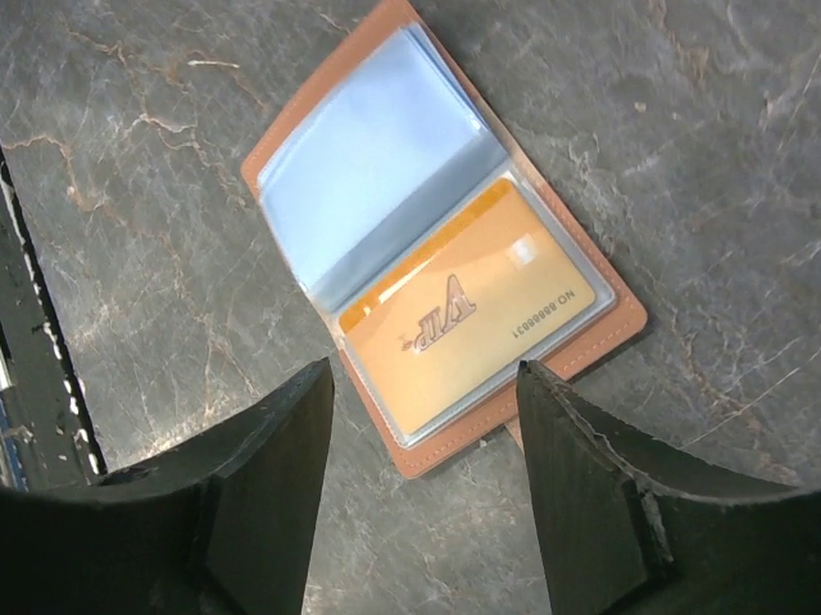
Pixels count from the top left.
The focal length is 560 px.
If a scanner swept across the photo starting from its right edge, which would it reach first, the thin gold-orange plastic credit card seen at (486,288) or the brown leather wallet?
the brown leather wallet
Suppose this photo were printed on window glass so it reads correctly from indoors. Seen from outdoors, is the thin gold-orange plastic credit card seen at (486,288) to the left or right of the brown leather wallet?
right
